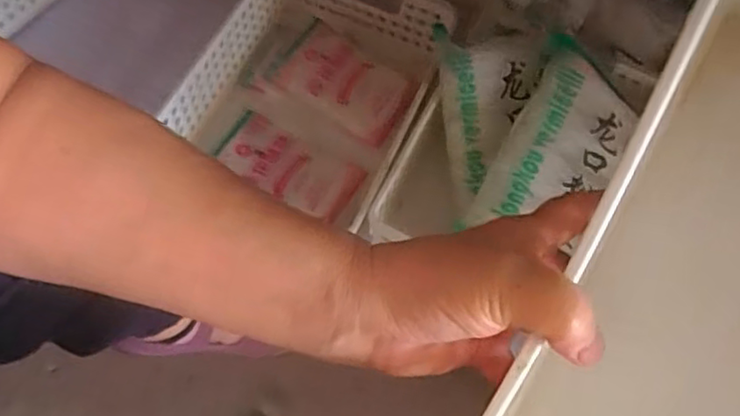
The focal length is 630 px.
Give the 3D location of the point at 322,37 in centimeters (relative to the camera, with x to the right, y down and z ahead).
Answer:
(-5.3, -18.8, 69.2)

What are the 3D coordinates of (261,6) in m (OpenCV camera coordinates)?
(-0.116, -0.216, 0.672)

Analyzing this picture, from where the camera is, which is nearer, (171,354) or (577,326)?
(577,326)

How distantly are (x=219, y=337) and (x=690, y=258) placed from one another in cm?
51.1

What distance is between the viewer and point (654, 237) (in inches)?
12.64

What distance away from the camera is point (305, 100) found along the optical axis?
667mm

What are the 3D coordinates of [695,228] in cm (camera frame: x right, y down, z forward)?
(16.1, 1.0, 31.4)

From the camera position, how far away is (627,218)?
1.065 feet

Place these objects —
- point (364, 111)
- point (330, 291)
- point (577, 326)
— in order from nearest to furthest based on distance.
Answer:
point (577, 326) < point (330, 291) < point (364, 111)

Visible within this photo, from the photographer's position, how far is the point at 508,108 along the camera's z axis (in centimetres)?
59.1

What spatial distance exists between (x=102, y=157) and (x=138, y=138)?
0.019 metres

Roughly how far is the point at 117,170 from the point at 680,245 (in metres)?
0.268

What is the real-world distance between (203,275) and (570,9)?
1.924 ft

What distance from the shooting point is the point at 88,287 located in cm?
28.2

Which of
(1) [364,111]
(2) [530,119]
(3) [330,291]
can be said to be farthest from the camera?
(1) [364,111]

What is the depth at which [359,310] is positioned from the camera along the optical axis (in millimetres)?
247

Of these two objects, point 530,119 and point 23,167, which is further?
point 530,119

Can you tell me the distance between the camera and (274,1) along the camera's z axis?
0.697 meters

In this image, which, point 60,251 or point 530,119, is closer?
point 60,251

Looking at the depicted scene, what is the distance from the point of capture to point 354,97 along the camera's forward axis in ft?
2.181

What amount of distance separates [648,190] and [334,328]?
18.0 centimetres

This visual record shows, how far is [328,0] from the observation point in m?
0.706

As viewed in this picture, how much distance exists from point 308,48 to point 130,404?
1.440ft
